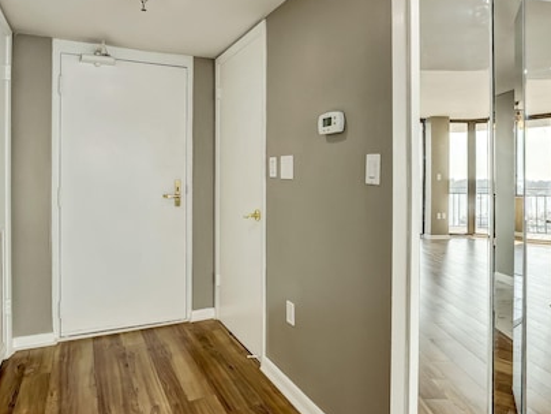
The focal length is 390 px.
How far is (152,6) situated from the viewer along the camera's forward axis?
2.17m

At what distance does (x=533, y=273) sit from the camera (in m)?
2.02

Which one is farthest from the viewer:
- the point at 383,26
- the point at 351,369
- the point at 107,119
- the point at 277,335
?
the point at 107,119

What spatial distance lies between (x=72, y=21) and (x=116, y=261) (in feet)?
5.66

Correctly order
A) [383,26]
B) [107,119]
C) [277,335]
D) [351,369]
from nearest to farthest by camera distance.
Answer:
[383,26] < [351,369] < [277,335] < [107,119]

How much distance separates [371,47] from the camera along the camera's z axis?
5.23 ft

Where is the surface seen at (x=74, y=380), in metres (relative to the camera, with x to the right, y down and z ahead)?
(-1.21, 1.03, 2.34)

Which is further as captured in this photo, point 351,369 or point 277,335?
point 277,335

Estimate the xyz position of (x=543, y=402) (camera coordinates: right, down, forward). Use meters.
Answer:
(1.33, 0.97, 2.14)

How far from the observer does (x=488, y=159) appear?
181cm

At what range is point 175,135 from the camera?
3132 mm

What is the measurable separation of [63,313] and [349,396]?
7.08ft

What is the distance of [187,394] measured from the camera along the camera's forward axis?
7.35 feet

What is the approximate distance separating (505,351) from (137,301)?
96.2 inches

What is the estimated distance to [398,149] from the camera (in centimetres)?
151

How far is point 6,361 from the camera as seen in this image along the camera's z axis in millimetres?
2531

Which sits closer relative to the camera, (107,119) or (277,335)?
(277,335)

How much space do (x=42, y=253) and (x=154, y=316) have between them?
3.22ft

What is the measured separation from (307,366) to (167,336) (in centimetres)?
135

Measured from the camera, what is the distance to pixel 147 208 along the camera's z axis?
3071 millimetres

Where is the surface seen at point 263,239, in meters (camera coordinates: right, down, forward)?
(-0.08, 0.20, 2.54)

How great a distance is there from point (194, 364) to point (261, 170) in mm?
1330

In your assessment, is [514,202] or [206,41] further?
[206,41]
